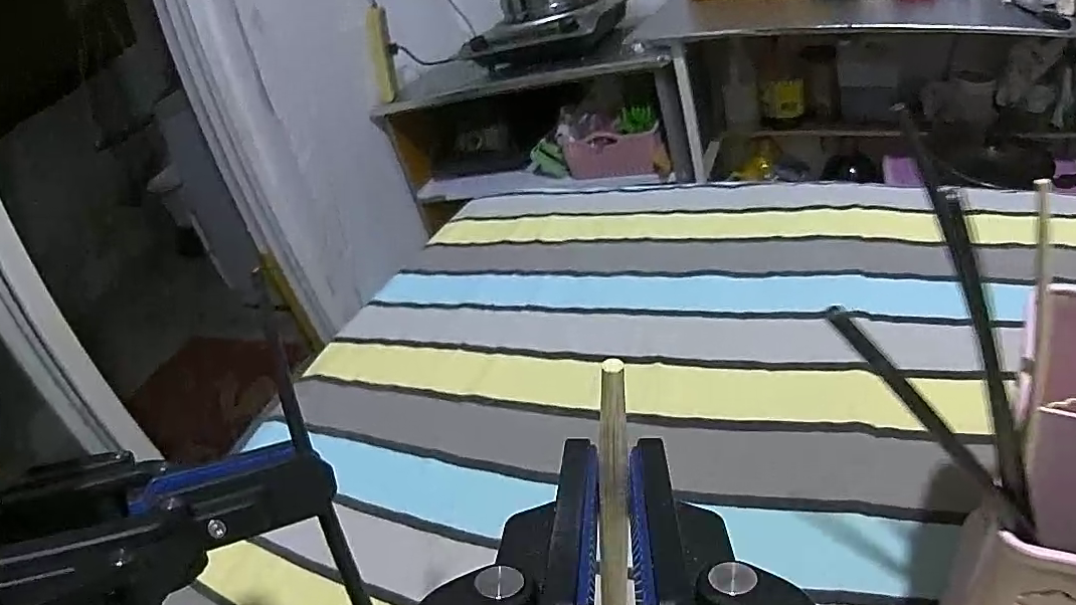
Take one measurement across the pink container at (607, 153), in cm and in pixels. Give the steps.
Physical size: about 21.5 cm
Edges: (565, 158), (663, 151)
Apparent size = sqrt((663 - 565)^2 + (158 - 151)^2) = 98 px
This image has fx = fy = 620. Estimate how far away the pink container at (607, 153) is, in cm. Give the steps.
Depth = focal length * physical size / apparent size = 620 * 21.5 / 98 = 136.0 cm
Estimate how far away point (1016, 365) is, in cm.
32.5
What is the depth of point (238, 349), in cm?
194.5
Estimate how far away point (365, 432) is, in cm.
41.4
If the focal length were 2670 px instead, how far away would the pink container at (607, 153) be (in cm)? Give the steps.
Depth = focal length * physical size / apparent size = 2670 * 21.5 / 98 = 585.8 cm
